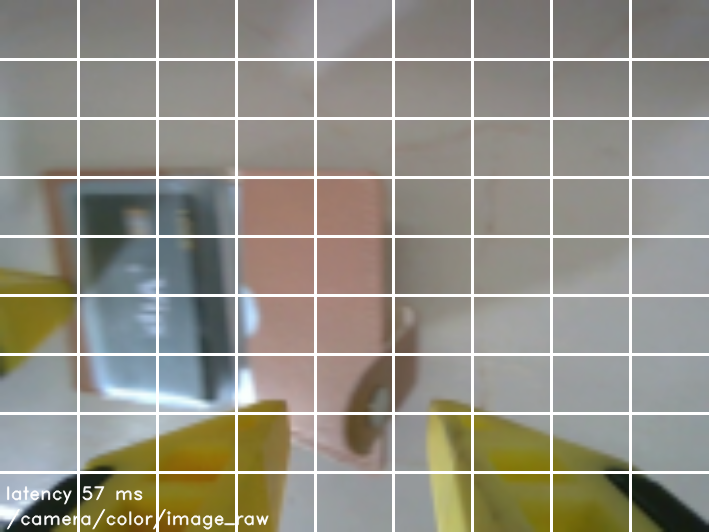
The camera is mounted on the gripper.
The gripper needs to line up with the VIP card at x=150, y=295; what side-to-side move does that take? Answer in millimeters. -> 85 mm left
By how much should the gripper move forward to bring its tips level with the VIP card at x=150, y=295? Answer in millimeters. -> roughly 83 mm
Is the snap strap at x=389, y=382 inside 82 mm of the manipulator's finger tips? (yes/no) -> yes
